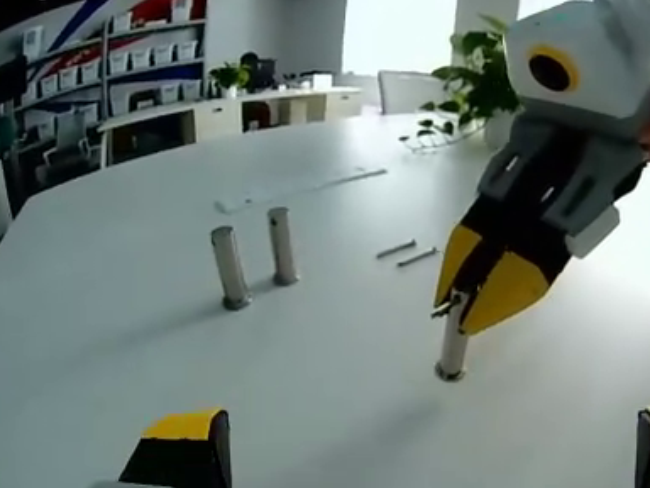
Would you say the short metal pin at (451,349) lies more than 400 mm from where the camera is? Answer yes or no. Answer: No.
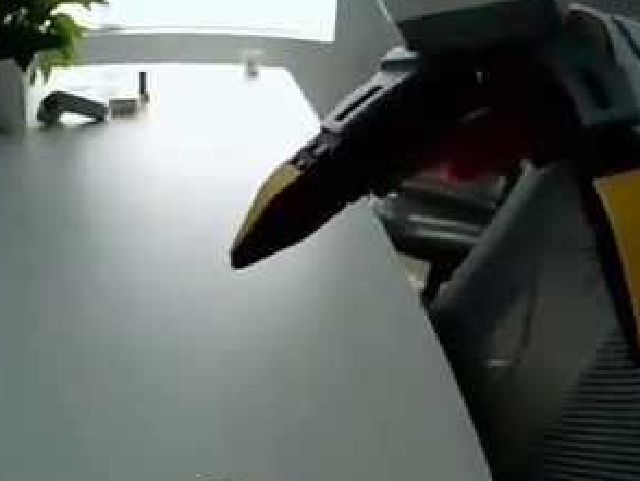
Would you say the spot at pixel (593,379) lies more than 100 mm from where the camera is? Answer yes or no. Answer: Yes.
